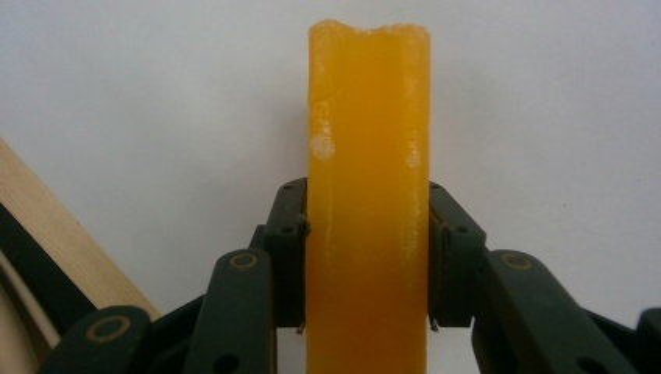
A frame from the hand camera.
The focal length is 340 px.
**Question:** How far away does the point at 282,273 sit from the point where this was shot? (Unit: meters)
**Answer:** 0.076

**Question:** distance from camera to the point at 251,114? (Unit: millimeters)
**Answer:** 144

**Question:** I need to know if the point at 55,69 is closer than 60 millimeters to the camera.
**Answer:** no

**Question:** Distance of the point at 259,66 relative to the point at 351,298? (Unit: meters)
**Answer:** 0.108

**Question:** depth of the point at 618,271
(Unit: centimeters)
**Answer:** 14.2

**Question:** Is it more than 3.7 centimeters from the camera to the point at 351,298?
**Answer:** yes

